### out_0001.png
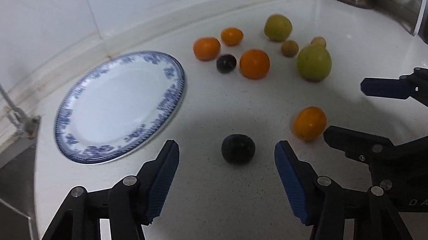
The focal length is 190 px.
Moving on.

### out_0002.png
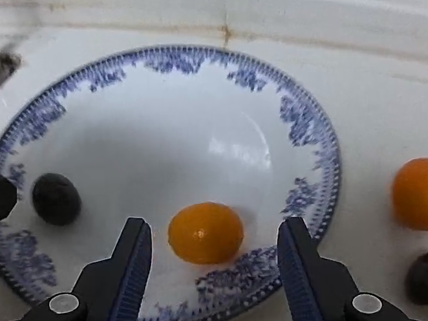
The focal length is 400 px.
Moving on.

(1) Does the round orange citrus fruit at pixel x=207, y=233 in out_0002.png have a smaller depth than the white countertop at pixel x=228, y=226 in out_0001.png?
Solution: No.
